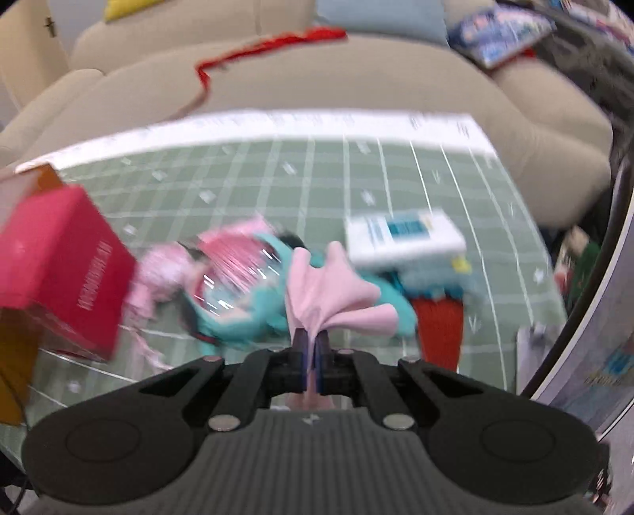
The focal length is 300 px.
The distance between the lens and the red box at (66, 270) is 162 mm.
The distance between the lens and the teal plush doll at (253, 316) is 209 mm.
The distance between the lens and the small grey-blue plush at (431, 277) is 224 mm.
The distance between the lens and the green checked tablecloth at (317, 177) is 339 mm.
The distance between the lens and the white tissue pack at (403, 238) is 232 mm.
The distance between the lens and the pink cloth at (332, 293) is 152 mm.
